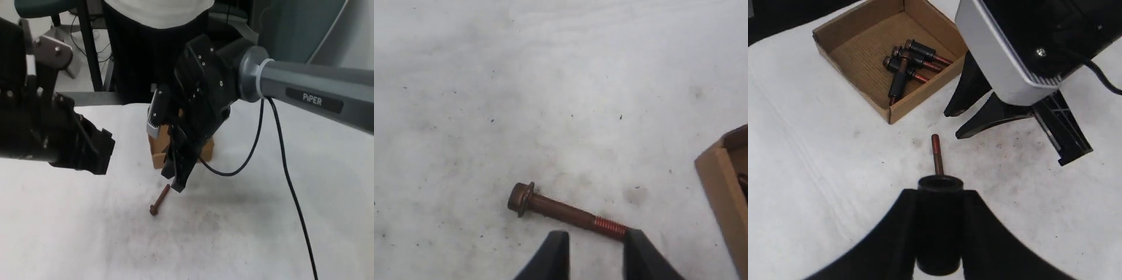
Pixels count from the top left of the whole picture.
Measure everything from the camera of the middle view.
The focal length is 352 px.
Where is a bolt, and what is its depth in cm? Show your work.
Location: (564, 213)
Edges: (511, 193), (604, 236)
Size in pixels = sqrt((604 - 511)^2 + (236 - 193)^2) = 102 px
True size ≈ 5.7 cm
Depth = focal length * true size / size in pixels = 352 * 5.7 / 102 = 19.7 cm
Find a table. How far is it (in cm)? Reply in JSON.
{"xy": [475, 86], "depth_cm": 21.2}
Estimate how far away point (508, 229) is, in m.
0.20
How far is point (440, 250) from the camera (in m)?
0.19
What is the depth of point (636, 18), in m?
0.23
